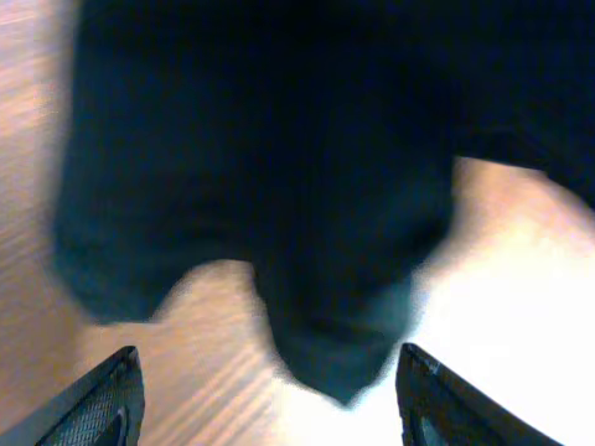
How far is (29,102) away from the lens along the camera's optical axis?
1.014 feet

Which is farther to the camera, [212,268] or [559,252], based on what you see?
[559,252]

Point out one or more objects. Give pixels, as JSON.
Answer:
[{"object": "clothes", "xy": [272, 186]}]

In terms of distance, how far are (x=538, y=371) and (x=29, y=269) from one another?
39.3cm

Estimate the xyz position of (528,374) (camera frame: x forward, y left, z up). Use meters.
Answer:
(0.335, -0.187, -0.123)

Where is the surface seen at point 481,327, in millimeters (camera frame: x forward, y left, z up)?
(344, -153, -87)

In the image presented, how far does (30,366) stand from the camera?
223 mm

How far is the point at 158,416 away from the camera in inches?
9.13

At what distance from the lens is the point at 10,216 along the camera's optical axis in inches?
10.26

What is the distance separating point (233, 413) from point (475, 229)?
0.28 m

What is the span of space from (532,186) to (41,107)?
49.8 cm

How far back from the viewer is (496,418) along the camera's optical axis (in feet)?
0.21

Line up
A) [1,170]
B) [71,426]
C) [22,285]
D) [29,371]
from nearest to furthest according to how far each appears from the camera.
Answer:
[71,426]
[29,371]
[22,285]
[1,170]

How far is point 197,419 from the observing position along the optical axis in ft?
0.78

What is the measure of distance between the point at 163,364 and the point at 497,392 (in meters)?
0.25

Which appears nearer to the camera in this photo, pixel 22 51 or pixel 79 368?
pixel 79 368

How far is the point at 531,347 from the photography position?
0.35 m

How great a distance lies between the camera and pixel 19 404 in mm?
212
